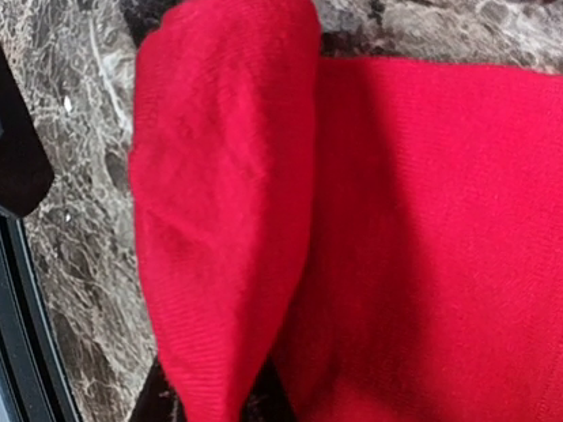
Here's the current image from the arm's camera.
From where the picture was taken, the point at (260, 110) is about 6 centimeters away.
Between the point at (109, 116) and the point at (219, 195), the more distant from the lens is the point at (109, 116).
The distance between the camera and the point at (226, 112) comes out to 6 centimeters.
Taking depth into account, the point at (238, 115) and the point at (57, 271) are 10 centimeters apart.
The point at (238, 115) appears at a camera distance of 6 centimeters.
